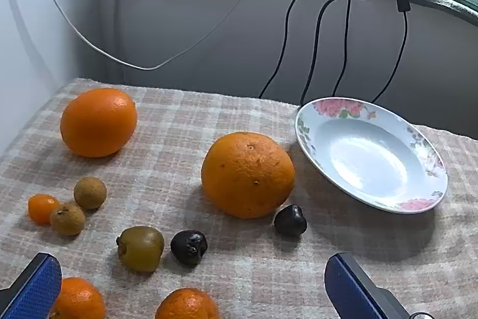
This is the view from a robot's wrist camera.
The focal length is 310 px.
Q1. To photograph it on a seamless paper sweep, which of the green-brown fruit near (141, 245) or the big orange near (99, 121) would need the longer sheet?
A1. the big orange

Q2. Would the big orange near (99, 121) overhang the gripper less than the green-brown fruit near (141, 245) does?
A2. no

